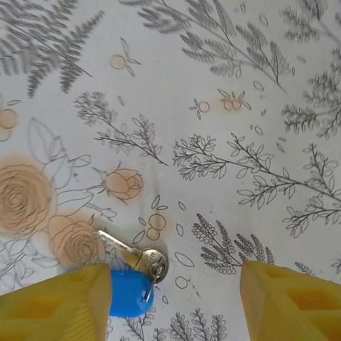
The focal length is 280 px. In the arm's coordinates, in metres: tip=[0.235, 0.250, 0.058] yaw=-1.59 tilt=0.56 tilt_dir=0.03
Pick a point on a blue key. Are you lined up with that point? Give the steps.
Blue key: at (130, 287)
Going straight down, the gripper lands at: (178, 252)
Offset right in the picture ≈ -0.024 m
Offset up in the picture ≈ -0.016 m
Picture right, in the arm's axes = (cos(yaw), sin(yaw)) = (cos(-1.59), sin(-1.59)) = (-0.019, -1.000)
Picture up, in the arm's axes = (-sin(yaw), cos(yaw)) = (1.000, -0.019)
Move = offset right · picture right + offset up · picture up = -0.024 · (-0.019, -1.000) + (-0.016) · (1.000, -0.019) = (-0.016, 0.024) m
Target = tip + move = (0.235, 0.250) + (-0.016, 0.024) = (0.219, 0.274) m
Distance to move = √((-0.016)² + 0.024²) = 0.029 m
Lined up (within 0.02 m)? 0.029 ≥ 0.02, so no
